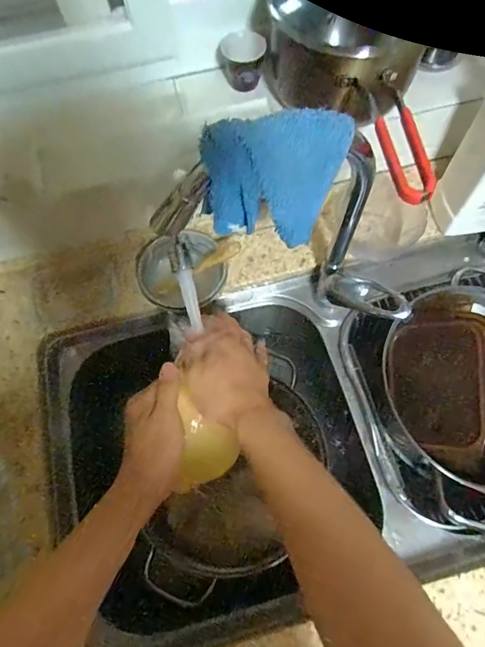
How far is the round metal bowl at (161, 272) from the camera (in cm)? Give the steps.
Edge pixels: (135, 270), (228, 270)
Real size ≈ 12.8 cm
Apparent size = 228 - 135 = 93 px
Focal length ≈ 420 px
Distance = focal length × real size / apparent size = 420 × 12.8 / 93 = 57.8 cm
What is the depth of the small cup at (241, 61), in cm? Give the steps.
Edge pixels: (244, 29), (244, 92)
Real size ≈ 7.8 cm
Apparent size = 92 - 29 = 63 px
Distance = focal length × real size / apparent size = 420 × 7.8 / 63 = 52.0 cm
